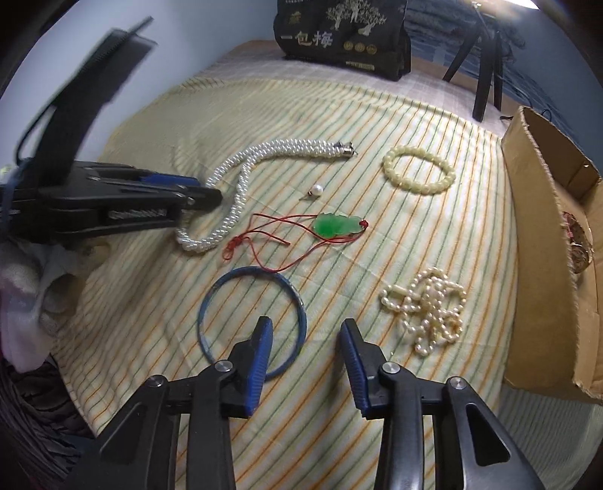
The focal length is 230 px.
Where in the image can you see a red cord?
(365, 224)

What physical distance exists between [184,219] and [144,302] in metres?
0.074

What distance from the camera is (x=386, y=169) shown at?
160 millimetres

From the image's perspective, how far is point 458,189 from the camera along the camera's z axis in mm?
150

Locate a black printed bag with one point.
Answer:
(343, 34)

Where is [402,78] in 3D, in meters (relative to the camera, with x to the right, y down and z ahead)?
(0.151, -0.278, 0.245)

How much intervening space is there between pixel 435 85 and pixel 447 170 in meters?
0.225

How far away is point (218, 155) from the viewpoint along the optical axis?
19.7cm

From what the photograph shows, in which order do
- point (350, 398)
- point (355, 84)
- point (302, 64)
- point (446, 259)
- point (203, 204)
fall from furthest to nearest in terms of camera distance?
point (302, 64), point (355, 84), point (203, 204), point (446, 259), point (350, 398)

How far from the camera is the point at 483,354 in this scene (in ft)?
0.333

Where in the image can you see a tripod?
[486, 56]

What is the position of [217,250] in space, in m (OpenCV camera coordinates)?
(-0.060, -0.009, 0.156)

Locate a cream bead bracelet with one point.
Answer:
[418,170]

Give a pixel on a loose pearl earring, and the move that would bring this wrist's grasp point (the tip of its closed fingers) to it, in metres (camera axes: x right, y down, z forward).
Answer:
(316, 190), offset (0.009, -0.088, 0.031)

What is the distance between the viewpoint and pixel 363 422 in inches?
3.96

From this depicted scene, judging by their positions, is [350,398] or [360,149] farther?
[360,149]

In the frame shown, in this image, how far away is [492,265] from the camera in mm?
121

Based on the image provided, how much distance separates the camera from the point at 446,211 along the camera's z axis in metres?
0.143

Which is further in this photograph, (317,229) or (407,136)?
(407,136)

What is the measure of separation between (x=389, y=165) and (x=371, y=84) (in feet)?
0.597

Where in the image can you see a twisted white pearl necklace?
[244,170]

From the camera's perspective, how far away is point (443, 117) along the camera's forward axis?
186 millimetres

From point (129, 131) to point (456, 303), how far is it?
0.494 m
